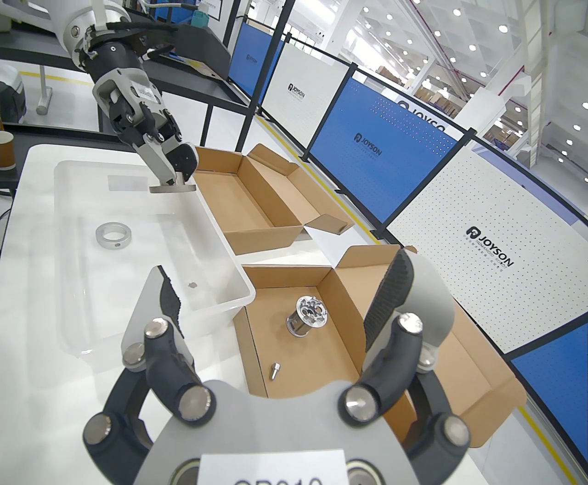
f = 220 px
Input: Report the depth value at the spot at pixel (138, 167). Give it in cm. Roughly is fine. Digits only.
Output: 37
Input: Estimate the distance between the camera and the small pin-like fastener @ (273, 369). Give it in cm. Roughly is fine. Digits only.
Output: 31
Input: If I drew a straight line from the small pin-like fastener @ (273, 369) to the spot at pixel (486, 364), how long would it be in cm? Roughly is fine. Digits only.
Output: 38
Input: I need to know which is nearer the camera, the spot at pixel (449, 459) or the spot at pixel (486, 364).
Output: spot at pixel (449, 459)
